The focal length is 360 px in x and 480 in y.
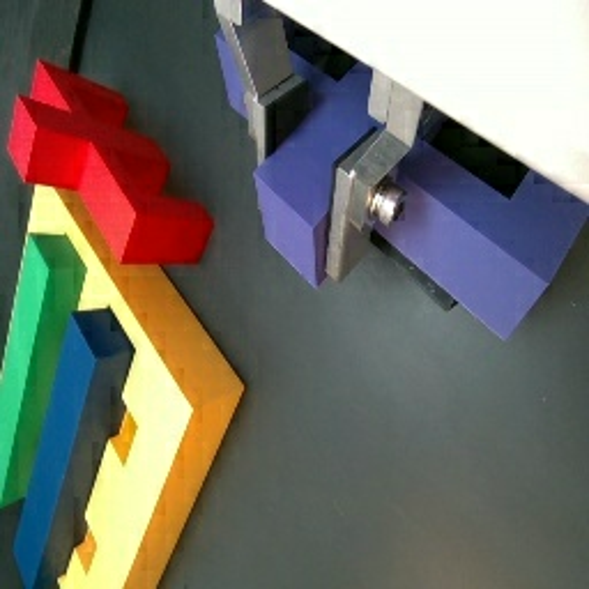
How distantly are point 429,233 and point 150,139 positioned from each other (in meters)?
0.254

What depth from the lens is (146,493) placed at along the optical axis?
9.80 inches

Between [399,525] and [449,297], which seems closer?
[449,297]

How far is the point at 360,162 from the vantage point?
0.114 meters

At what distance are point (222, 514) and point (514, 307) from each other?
24.6 centimetres

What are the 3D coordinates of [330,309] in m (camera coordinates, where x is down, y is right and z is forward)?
(0.006, 0.027, 0.226)

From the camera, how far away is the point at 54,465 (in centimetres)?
26.4

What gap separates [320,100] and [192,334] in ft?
0.544

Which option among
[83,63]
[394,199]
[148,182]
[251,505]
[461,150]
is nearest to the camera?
[394,199]

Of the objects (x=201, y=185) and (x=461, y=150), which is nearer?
(x=461, y=150)

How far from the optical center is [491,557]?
182 millimetres

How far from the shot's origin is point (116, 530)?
272mm

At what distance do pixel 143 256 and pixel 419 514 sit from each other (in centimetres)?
20.8

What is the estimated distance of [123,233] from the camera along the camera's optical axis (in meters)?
0.227

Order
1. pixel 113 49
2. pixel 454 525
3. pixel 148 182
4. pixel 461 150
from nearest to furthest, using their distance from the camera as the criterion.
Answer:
pixel 461 150 → pixel 454 525 → pixel 148 182 → pixel 113 49

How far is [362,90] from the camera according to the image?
0.150 metres

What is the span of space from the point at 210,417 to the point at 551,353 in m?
0.193

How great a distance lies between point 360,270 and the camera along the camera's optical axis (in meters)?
0.214

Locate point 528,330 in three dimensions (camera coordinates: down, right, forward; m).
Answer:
(0.012, 0.114, 0.170)

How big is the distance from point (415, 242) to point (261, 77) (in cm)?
7.4

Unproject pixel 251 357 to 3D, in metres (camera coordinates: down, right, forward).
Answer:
(0.033, -0.026, 0.261)

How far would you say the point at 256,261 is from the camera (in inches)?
10.04
